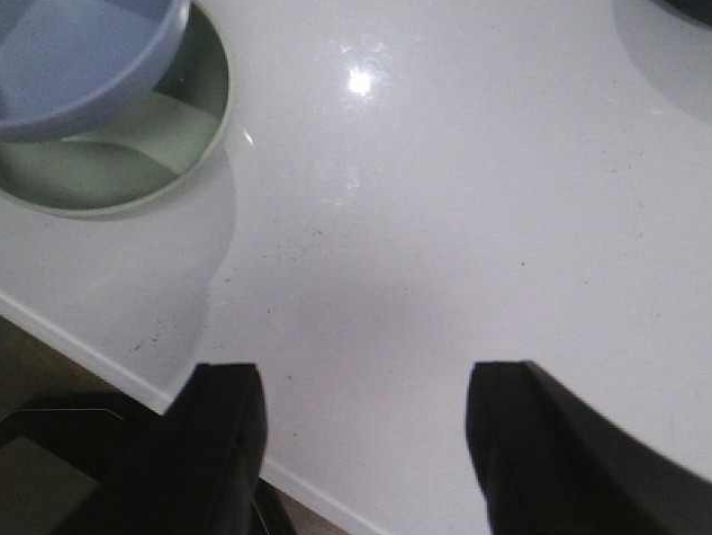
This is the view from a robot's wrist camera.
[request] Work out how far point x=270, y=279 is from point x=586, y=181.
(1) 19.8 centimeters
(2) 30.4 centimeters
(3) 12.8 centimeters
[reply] 1
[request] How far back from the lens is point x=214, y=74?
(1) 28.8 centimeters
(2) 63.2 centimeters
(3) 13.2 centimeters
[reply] 1
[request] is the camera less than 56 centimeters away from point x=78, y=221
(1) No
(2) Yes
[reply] 2
